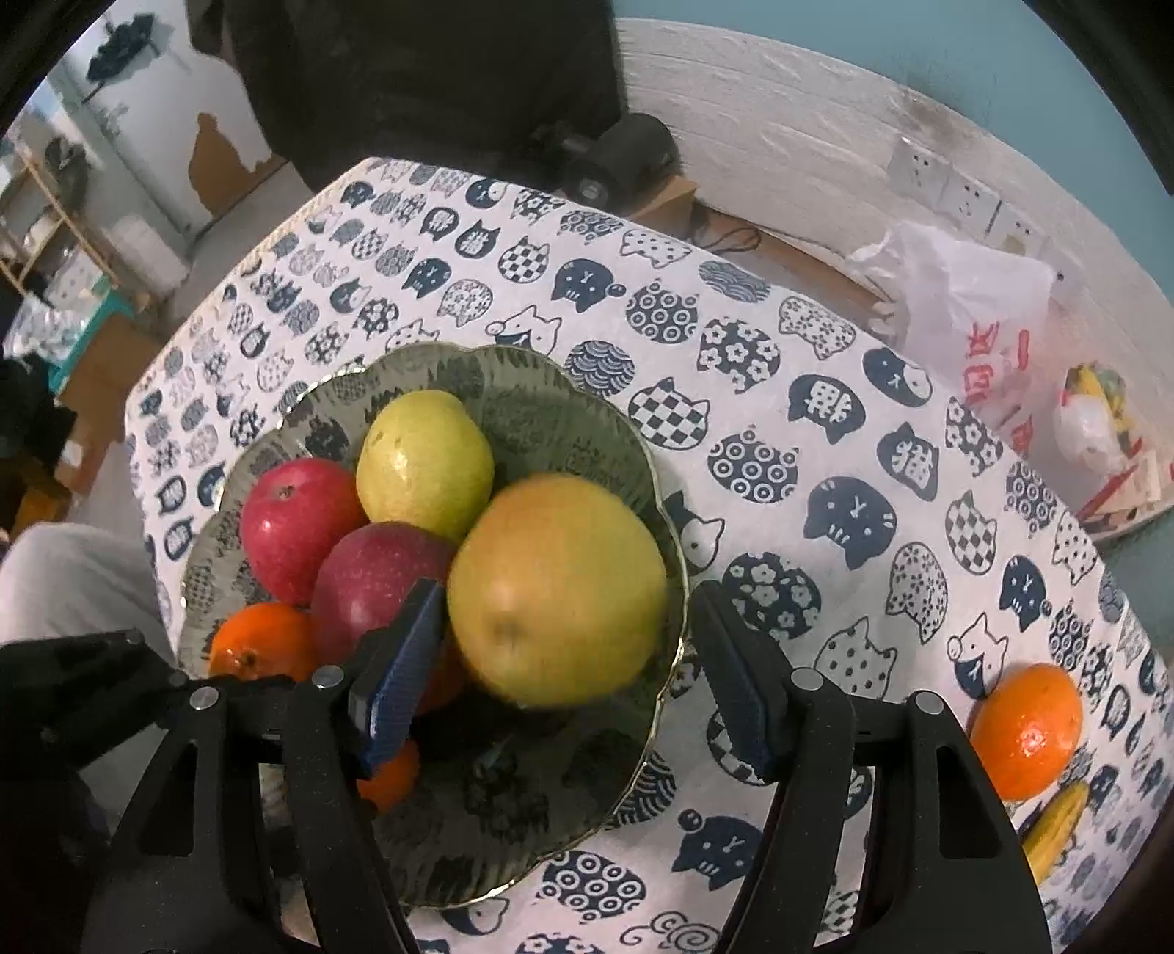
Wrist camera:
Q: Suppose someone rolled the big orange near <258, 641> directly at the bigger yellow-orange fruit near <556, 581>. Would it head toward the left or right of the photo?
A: right
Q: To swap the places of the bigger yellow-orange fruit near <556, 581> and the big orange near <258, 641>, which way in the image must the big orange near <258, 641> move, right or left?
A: right
